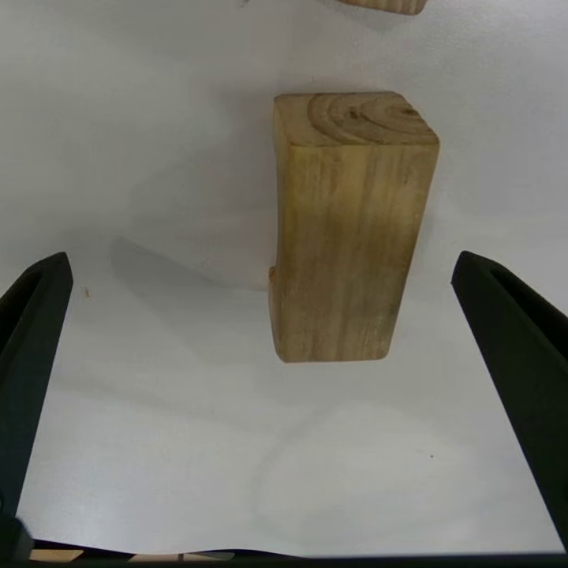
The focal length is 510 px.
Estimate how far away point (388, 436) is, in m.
0.21
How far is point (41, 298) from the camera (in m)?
0.10
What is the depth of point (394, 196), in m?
0.10
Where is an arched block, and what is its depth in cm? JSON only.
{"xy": [348, 229], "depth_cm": 10.7}
